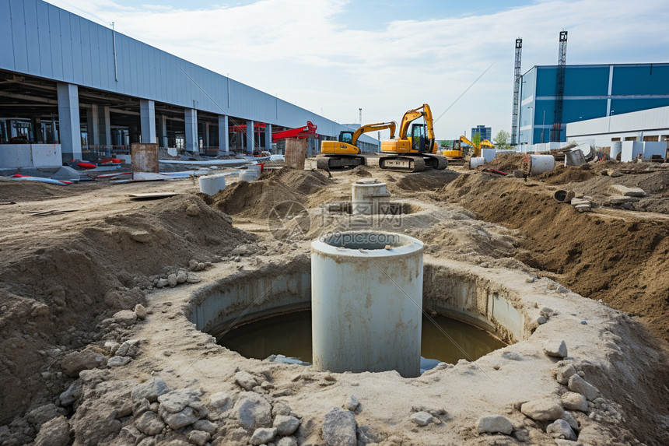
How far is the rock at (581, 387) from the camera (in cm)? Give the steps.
Edge pixels: (569, 378), (596, 398)
Real size ≈ 33.1 cm
Apparent size = √((596 - 569)² + (398 - 378)²) = 34 px
Focal length ≈ 430 px
Depth = focal length × real size / apparent size = 430 × 33.1 / 34 = 418.6 cm
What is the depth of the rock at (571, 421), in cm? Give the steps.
Edge pixels: (563, 412), (579, 428)
Real size ≈ 19.9 cm
Apparent size = √((579 - 563)² + (428 - 412)²) = 23 px
Depth = focal length × real size / apparent size = 430 × 19.9 / 23 = 372.0 cm
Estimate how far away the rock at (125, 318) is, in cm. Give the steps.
Edge pixels: (112, 317), (137, 317)
Real size ≈ 35.0 cm
Apparent size = 137 - 112 = 25 px
Depth = focal length × real size / apparent size = 430 × 35.0 / 25 = 602.0 cm
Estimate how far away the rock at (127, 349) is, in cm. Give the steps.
Edge pixels: (115, 351), (137, 351)
Real size ≈ 25.9 cm
Apparent size = 137 - 115 = 22 px
Depth = focal length × real size / apparent size = 430 × 25.9 / 22 = 506.2 cm
